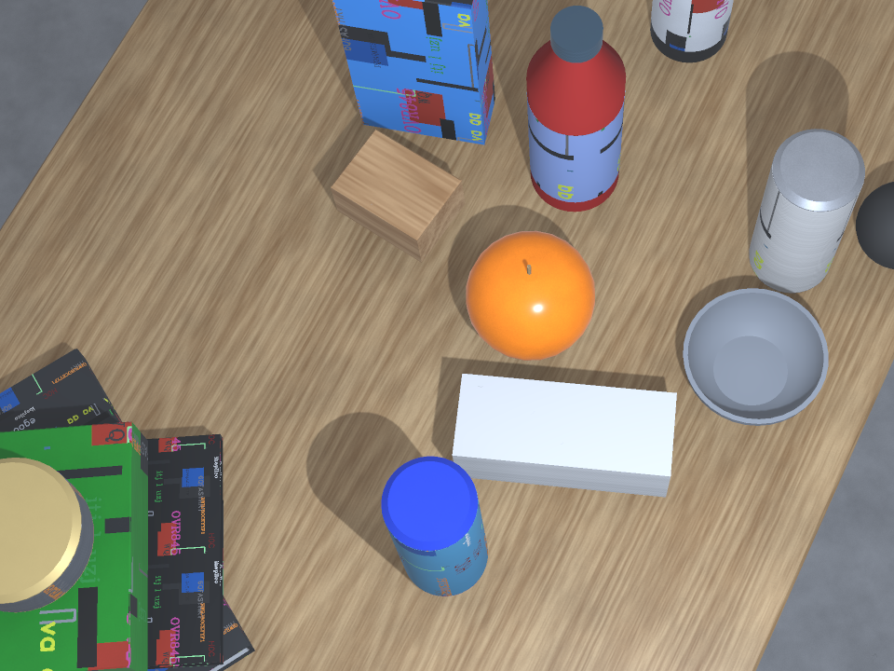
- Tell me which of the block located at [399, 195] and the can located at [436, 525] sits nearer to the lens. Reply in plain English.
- It's the can.
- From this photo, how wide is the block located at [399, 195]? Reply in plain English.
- Looks like 7.7 centimetres.
